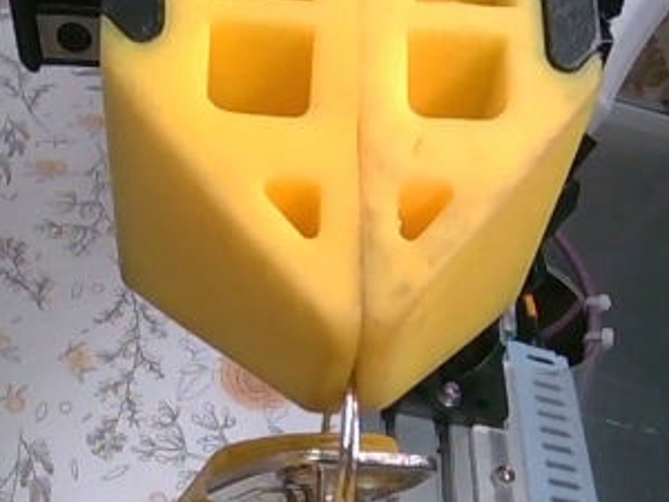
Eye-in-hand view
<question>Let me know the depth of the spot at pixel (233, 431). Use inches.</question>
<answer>17 inches</answer>
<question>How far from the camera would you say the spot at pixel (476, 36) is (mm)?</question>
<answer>89 millimetres</answer>
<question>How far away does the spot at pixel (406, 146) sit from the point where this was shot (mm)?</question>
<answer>82 millimetres</answer>
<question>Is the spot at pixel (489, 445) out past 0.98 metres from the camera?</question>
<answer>no</answer>
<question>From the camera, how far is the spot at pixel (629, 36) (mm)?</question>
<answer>412 millimetres</answer>
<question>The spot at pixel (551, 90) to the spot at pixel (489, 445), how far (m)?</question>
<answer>0.39 metres</answer>
